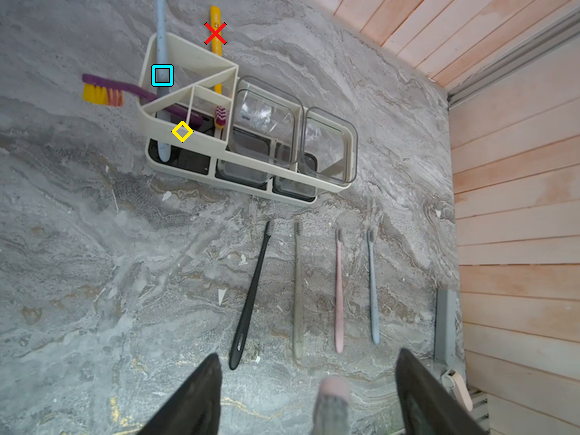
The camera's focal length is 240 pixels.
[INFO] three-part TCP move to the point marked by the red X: left: 0.126 m, up: 0.153 m, forward: 0.342 m
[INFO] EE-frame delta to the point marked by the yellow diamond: left: 0.105 m, up: 0.060 m, forward: 0.151 m
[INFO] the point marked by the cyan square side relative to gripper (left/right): left
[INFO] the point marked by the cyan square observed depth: 0.206 m
